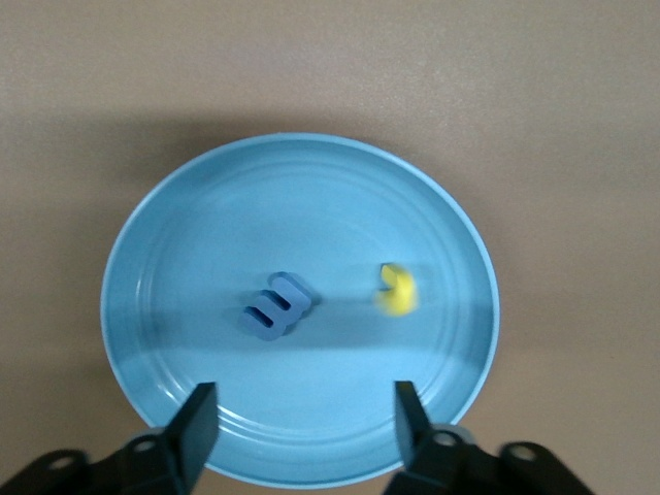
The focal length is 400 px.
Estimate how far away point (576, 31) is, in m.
0.181
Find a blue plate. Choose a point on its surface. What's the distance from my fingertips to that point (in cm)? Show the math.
Where the fingertips would meet: pixel (305, 394), depth ≈ 16.4 cm
Blue plate: pixel (322, 208), depth ≈ 20.0 cm
Ahead = object depth - fingertip depth = 20.0 - 16.4 = 3.6 cm
Right of the fingertips ≈ 0.6 cm
Down from the fingertips ≈ -8.0 cm
Straight-line distance = √(ahead² + right² + down²) = √(3.6² + 0.6² + (-8.0)²) = 8.8 cm
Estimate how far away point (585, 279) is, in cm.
21.8
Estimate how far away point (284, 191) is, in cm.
19.5
